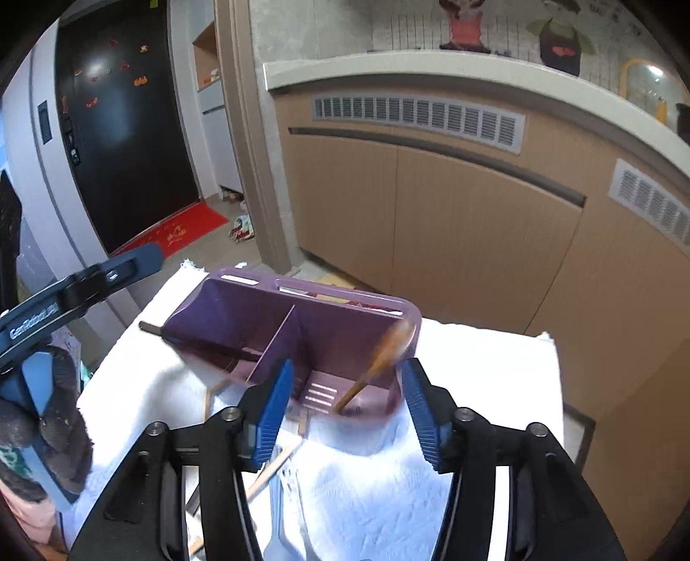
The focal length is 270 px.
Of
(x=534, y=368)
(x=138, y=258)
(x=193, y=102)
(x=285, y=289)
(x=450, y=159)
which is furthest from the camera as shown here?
(x=193, y=102)

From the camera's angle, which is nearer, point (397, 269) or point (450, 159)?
point (450, 159)

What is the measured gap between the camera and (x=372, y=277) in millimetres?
931

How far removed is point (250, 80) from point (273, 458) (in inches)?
38.58

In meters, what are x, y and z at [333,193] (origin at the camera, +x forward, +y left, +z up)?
(0.820, 0.042, 0.322)

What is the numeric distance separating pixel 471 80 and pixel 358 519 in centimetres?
65.5

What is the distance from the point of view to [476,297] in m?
0.64

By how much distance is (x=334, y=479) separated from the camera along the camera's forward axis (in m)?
0.18

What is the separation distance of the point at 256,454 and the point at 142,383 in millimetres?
300

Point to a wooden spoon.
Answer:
[380,363]

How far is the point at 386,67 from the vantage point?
1.359 ft

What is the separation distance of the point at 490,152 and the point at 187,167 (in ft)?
7.33

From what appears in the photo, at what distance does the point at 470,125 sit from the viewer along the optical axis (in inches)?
16.10

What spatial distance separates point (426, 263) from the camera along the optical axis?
2.338 ft

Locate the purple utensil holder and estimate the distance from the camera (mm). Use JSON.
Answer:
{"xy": [302, 328], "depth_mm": 213}

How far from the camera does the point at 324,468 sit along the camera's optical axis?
0.19 meters

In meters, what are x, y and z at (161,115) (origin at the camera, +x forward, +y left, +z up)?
(1.336, 1.437, 1.382)

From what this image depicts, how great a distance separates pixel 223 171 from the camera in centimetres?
174.2

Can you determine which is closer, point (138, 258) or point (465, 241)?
point (138, 258)
